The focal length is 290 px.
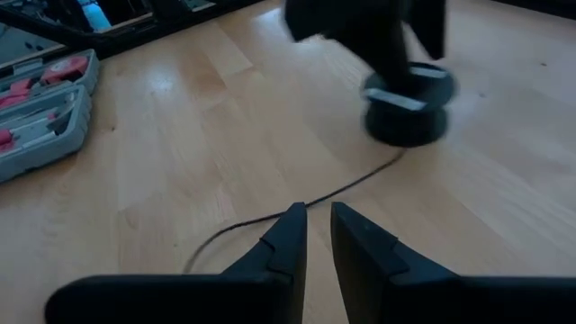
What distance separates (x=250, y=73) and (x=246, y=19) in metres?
0.190

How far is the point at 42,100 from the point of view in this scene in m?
0.357

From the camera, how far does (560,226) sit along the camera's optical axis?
16.5 centimetres

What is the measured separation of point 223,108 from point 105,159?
127mm

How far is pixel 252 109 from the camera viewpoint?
301mm

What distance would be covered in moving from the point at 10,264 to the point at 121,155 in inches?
4.63

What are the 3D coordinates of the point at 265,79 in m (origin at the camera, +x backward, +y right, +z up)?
(-0.339, -0.029, 0.096)

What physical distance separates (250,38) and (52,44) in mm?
371

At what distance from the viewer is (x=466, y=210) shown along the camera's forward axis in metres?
0.182

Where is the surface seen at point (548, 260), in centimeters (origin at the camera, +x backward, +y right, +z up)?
(-15.4, 13.7, -5.2)

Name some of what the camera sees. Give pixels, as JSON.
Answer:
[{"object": "thin black cord", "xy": [360, 180]}]

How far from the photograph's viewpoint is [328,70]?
32.5cm

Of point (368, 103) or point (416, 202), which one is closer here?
point (416, 202)

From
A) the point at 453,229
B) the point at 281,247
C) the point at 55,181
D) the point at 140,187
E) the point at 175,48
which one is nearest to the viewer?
the point at 281,247

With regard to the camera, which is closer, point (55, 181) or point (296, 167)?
point (296, 167)

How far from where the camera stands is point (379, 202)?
197 millimetres

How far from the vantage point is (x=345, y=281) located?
0.085 metres

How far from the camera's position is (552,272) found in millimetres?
150
